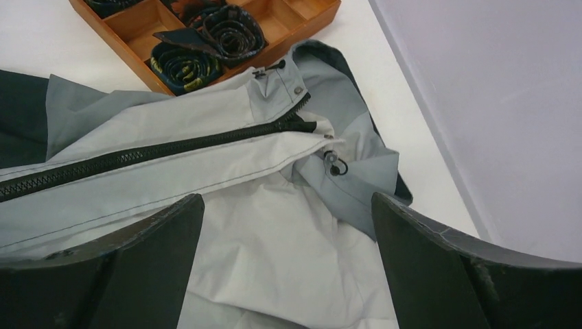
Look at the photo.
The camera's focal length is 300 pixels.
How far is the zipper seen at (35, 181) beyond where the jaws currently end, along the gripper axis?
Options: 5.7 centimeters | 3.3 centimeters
5.7 centimeters
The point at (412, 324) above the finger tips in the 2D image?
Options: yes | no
no
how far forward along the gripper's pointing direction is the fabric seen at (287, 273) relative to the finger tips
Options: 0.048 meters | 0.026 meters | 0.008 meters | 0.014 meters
0.026 meters
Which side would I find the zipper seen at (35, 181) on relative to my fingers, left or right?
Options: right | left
left
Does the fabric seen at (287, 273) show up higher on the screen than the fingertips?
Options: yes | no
no
